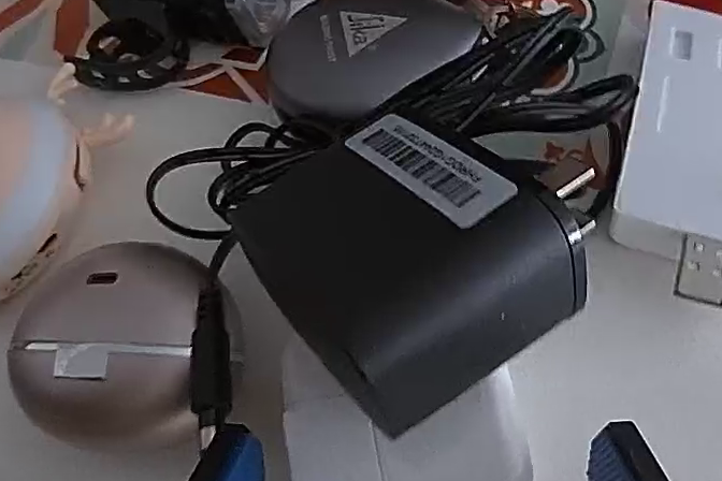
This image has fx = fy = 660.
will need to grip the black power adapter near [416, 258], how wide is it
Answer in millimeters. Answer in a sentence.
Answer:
Width-wise, the black power adapter near [416, 258] comes in at 44mm.
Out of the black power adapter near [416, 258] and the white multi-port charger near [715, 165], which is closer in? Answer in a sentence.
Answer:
Depth-wise, of the black power adapter near [416, 258] and the white multi-port charger near [715, 165], the nearer is the black power adapter.
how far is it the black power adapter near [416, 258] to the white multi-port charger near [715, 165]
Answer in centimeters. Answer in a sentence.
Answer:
The vector from the black power adapter near [416, 258] to the white multi-port charger near [715, 165] has a length of 8.8cm.
